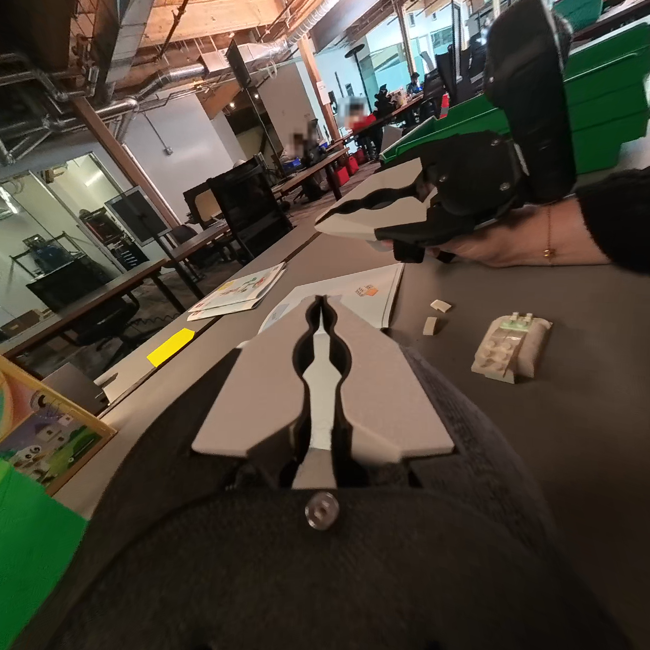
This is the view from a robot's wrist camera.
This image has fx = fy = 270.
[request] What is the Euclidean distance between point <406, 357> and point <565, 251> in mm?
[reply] about 213 millimeters
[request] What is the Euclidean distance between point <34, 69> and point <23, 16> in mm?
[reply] about 464 millimeters
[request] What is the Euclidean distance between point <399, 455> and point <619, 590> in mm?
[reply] about 110 millimeters
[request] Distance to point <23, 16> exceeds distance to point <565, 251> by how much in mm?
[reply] about 2665 millimeters
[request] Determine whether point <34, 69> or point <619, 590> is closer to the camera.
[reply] point <619, 590>
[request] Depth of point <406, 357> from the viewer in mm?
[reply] about 92 millimeters
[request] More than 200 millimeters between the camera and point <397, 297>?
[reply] yep
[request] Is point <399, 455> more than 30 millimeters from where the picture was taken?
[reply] yep
